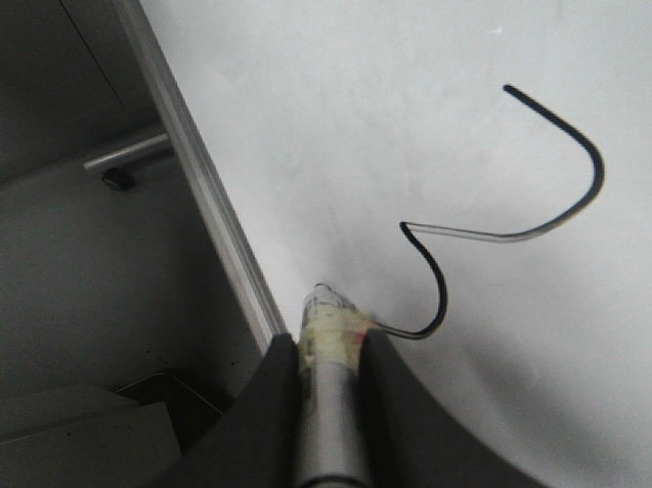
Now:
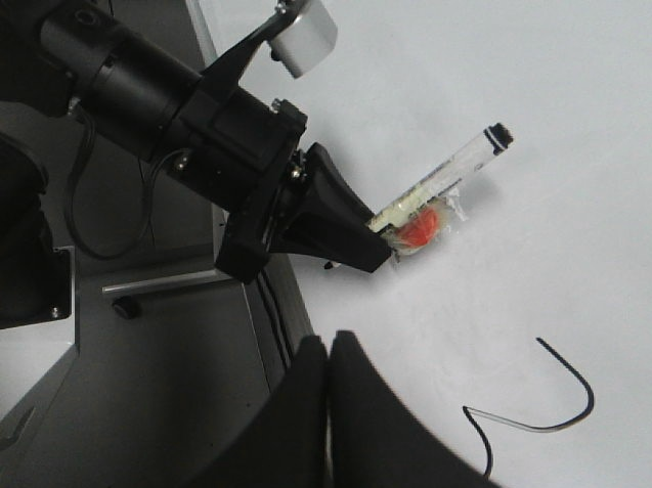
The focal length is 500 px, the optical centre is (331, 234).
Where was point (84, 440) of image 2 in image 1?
[114, 312]
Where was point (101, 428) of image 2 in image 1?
[127, 298]
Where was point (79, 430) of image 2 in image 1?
[106, 304]
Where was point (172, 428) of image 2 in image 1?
[194, 286]
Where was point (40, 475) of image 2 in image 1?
[82, 350]
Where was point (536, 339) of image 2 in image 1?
[503, 89]
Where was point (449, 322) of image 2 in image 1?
[372, 100]
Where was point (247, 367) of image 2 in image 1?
hidden
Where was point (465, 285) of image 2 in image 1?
[388, 32]
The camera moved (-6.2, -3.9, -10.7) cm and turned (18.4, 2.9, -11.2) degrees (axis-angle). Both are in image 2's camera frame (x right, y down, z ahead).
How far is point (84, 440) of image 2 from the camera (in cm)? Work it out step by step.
In image 1: (114, 312)
Lens distortion: small
Without the rotation = (114, 312) rotated by (-18.4, -2.9, 11.2) degrees = (31, 440)
Parallax in x = 31 - 84 = -53 px
Pixels from centre = 31 - 331 = -300 px
Depth = (focal length * move right - pixels from centre * move ahead) / parallax = (500 * (-6.2) - (-300) * (-10.7)) / (-53) = (-3100 - 3210) / (-53) = -6310 / (-53) = 119.1 cm
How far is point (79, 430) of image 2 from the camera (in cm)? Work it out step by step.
In image 1: (106, 304)
Lens distortion: small
Without the rotation = (106, 304) rotated by (-18.4, -2.9, 11.2) degrees = (25, 429)
Parallax in x = 25 - 79 = -54 px
Pixels from centre = 25 - 331 = -306 px
Depth = (focal length * move right - pixels from centre * move ahead) / parallax = (500 * (-6.2) - (-306) * (-10.7)) / (-54) = (-3100 - 3274.2) / (-54) = -6374.2 / (-54) = 118.0 cm
